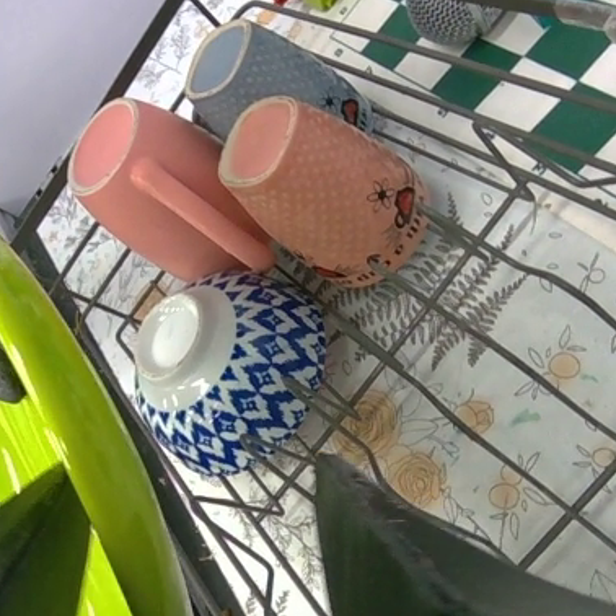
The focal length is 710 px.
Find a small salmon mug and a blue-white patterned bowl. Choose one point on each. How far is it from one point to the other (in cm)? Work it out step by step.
Small salmon mug: pixel (330, 191), depth: about 30.3 cm
Blue-white patterned bowl: pixel (230, 339), depth: about 34.3 cm
Offset in the image plane: about 7.4 cm
Depth offset = 34.3 - 30.3 = 4.0 cm
Total distance = sqrt(offset in the image plane^2 + depth offset^2) = sqrt(7.4^2 + 4.0^2) = 8.4 cm
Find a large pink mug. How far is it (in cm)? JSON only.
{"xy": [149, 188], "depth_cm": 35.3}
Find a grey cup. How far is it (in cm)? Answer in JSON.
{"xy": [248, 66], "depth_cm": 33.3}
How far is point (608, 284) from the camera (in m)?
0.29
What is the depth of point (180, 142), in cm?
36.2
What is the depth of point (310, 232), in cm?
31.7
